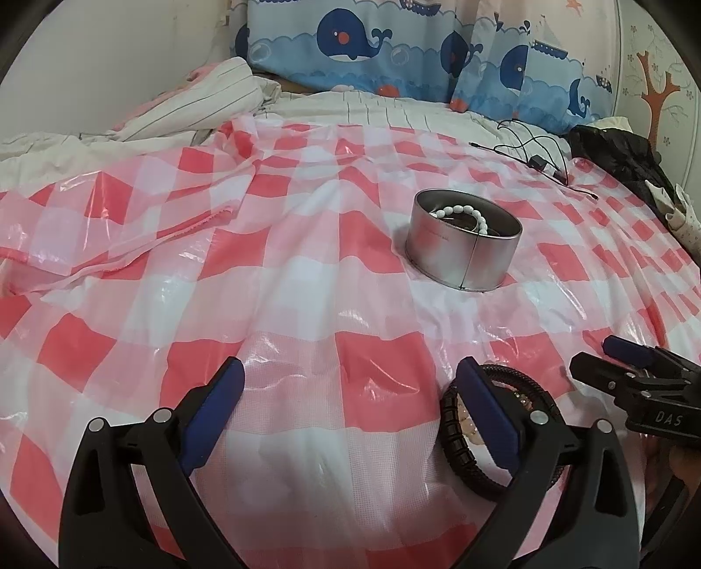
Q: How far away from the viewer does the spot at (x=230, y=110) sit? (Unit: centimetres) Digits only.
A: 52.7
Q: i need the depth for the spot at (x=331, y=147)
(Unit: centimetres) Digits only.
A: 42.8
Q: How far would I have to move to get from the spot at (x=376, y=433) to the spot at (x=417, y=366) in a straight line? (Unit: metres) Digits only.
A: 0.045
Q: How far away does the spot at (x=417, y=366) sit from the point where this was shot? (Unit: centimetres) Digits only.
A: 13.8
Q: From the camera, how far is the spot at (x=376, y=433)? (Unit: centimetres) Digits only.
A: 10.8
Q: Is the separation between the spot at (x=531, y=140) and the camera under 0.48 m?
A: nope
